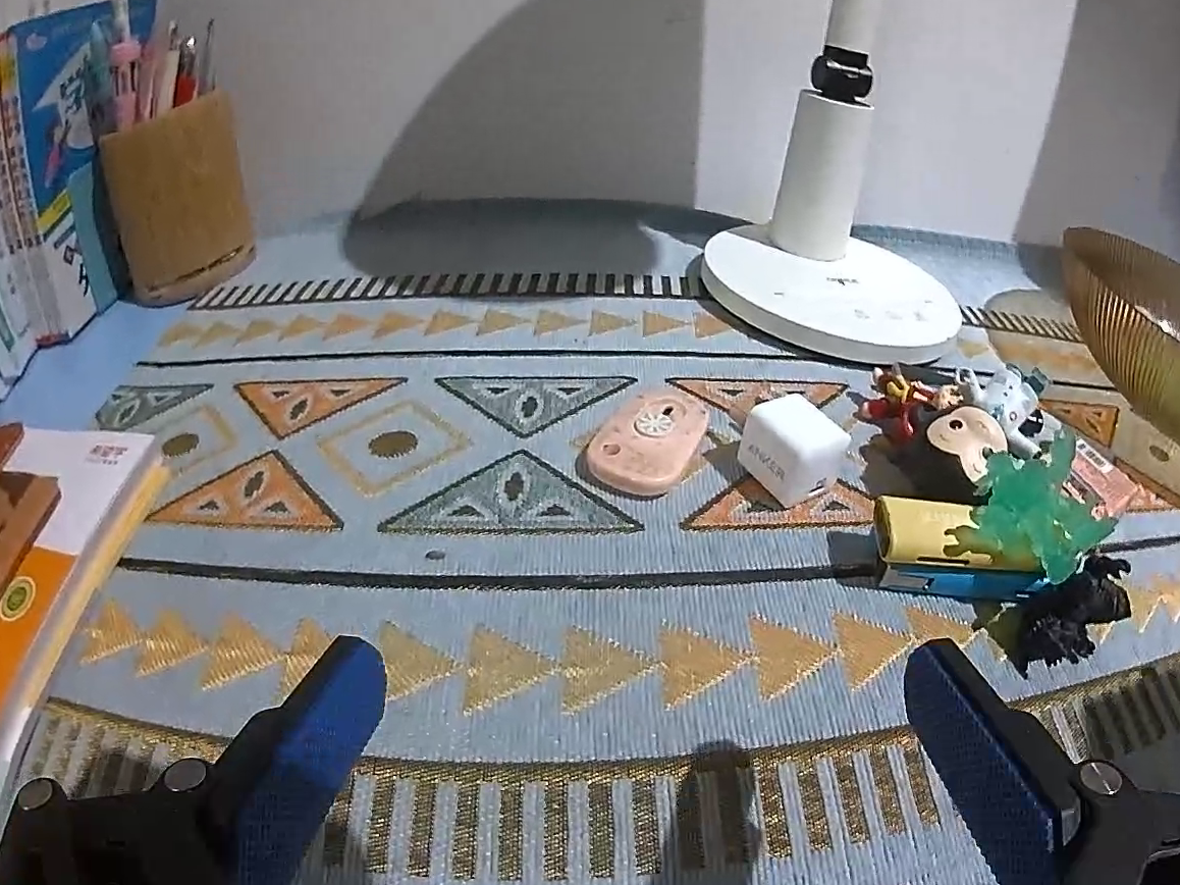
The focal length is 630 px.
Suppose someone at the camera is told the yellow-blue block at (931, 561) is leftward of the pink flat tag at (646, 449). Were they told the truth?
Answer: no
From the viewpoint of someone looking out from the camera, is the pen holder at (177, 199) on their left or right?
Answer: left
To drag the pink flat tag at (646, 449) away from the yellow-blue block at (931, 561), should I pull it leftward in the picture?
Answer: yes
